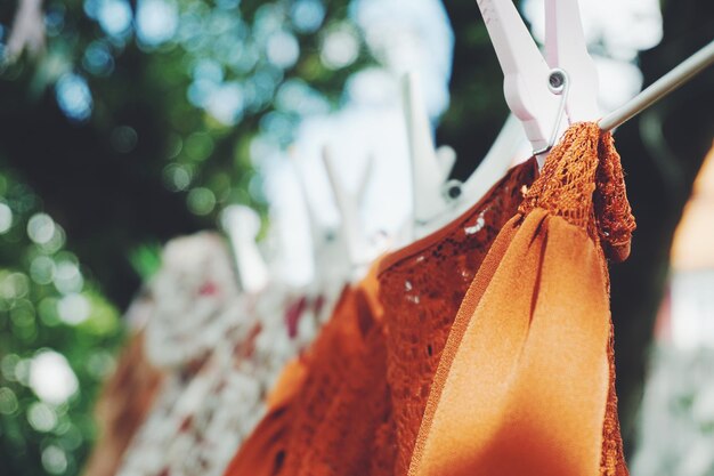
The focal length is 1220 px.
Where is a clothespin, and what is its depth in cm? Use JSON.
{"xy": [424, 156], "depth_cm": 42.6}
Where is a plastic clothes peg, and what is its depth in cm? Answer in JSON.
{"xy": [349, 209], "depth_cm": 54.2}
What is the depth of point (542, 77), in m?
0.36
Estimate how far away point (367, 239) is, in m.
0.54
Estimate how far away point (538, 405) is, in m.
0.32
